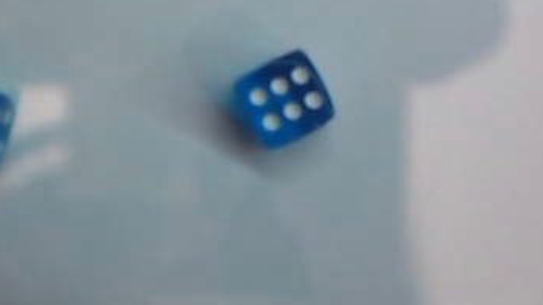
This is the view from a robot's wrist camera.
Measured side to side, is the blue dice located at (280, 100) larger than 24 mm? no
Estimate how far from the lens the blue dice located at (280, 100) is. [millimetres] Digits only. 100
